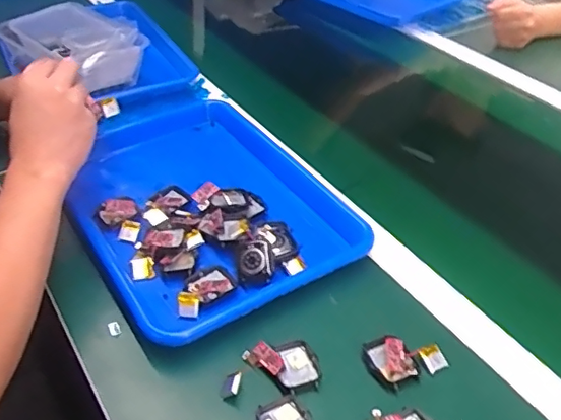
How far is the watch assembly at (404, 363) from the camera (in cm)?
49.1
